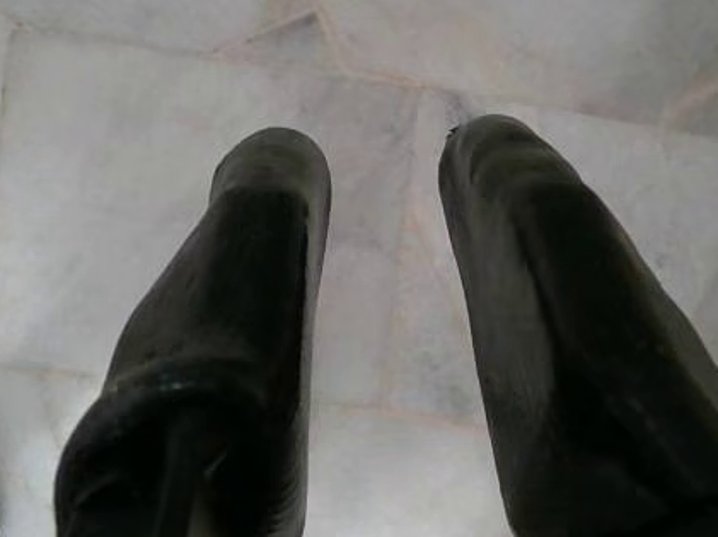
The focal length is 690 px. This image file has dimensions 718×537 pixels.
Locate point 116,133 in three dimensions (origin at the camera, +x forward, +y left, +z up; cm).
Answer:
(62.9, 22.5, 12.5)

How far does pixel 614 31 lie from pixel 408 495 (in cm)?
49.3

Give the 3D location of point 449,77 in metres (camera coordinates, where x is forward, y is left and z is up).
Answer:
(0.648, -0.086, 0.184)

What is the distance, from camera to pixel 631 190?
26.37 inches

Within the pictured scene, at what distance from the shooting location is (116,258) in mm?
637

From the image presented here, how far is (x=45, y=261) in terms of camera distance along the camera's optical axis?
0.63 meters

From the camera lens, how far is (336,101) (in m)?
0.64

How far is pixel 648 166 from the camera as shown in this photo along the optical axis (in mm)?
670

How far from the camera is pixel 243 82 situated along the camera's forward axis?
63.4 cm

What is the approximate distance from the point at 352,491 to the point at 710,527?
0.62 metres

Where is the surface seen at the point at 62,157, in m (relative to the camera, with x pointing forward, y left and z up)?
(0.627, 0.274, 0.103)

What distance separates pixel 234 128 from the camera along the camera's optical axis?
636 millimetres

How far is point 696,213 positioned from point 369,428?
15.17 inches

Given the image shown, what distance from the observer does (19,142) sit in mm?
624

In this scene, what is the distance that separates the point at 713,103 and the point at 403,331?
1.264 feet

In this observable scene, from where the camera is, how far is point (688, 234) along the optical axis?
0.68m

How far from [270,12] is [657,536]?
625 millimetres

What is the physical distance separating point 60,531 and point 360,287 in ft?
1.90
